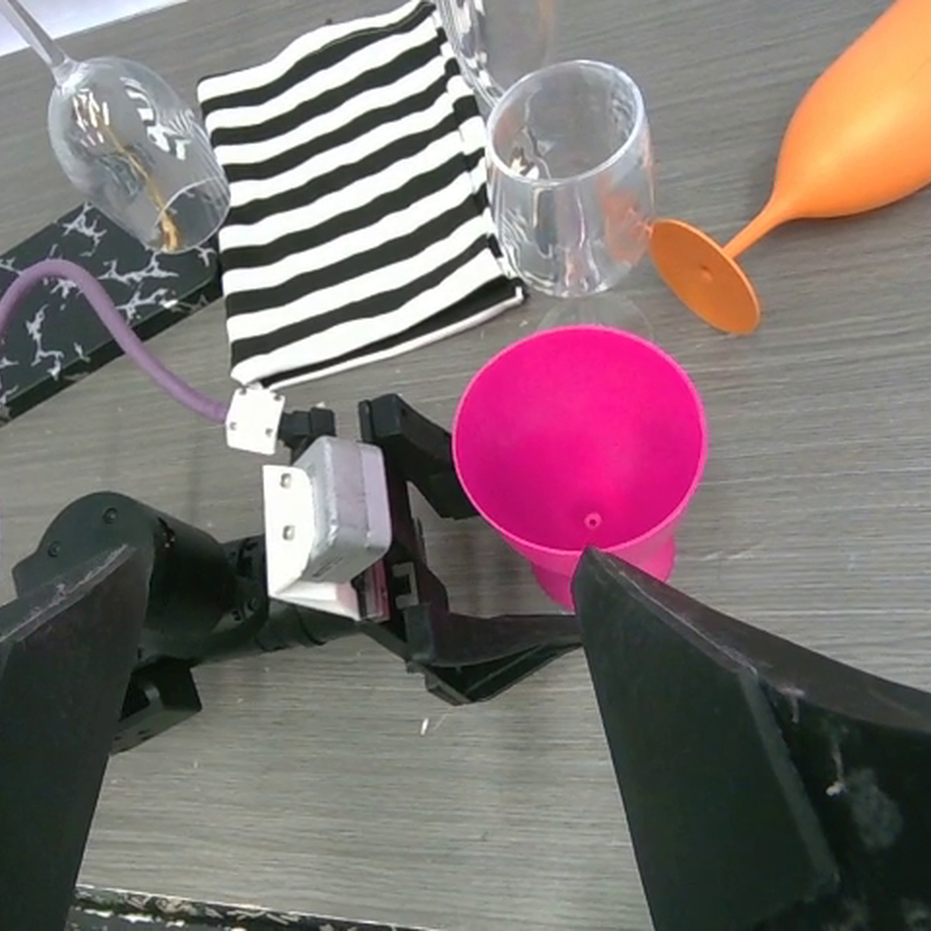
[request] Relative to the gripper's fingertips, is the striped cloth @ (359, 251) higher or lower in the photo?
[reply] Higher.
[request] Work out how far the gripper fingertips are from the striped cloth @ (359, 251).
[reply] Approximately 0.396 metres.
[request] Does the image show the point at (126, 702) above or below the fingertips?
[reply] Below.
